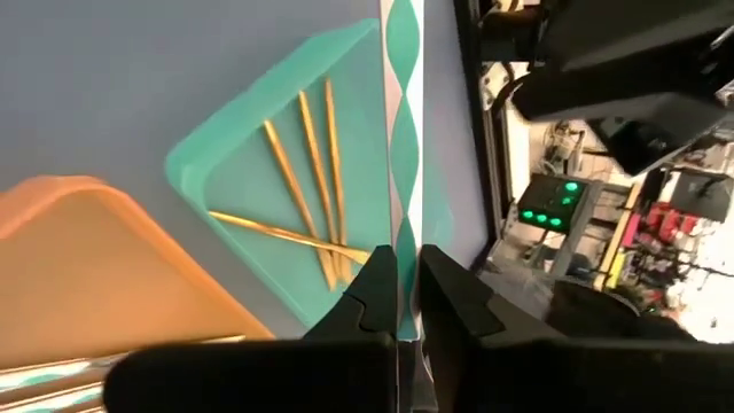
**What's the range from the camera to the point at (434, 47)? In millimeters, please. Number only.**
425

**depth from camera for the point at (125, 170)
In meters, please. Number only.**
0.221

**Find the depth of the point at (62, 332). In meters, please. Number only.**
0.216

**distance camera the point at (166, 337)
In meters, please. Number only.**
0.266

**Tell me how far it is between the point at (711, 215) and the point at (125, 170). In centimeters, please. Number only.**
473.7

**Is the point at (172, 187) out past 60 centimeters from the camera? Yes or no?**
No.

